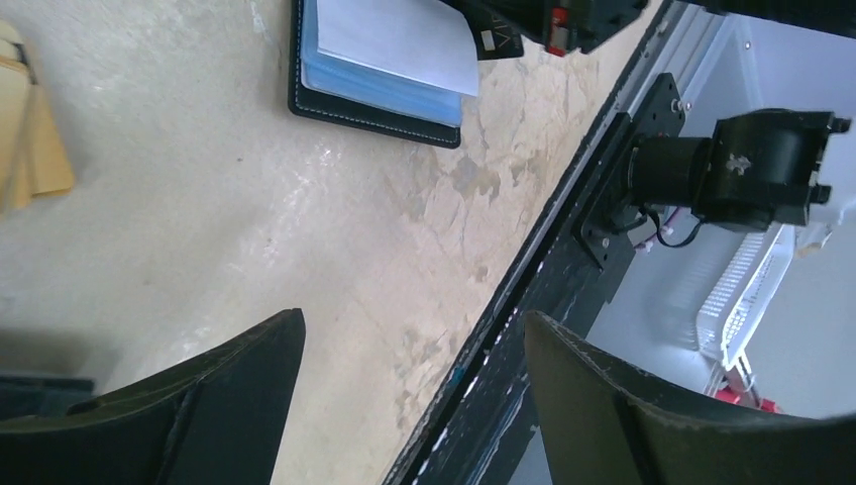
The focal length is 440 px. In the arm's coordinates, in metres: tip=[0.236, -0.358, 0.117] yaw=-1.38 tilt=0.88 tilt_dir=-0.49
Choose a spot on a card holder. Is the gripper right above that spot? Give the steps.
Card holder: pixel (313, 105)
Spot straight below the gripper: (294, 258)
Gap right in the picture ~ 0.004 m
Gap up in the picture ~ 0.078 m
Picture right, in the arm's axes = (cos(yaw), sin(yaw)) = (cos(-1.38), sin(-1.38)) = (0.190, -0.982)
Picture up, in the arm's axes = (-sin(yaw), cos(yaw)) = (0.982, 0.190)
Move = gap right * picture right + gap up * picture up = 0.004 * (0.190, -0.982) + 0.078 * (0.982, 0.190) = (0.077, 0.011) m
Goal = tip + move = (0.236, -0.358) + (0.077, 0.011) = (0.313, -0.347) m
Distance to move = sqrt(0.077**2 + 0.011**2) = 0.078 m
Lined up (within 0.02 m)? 0.078 >= 0.02, so no
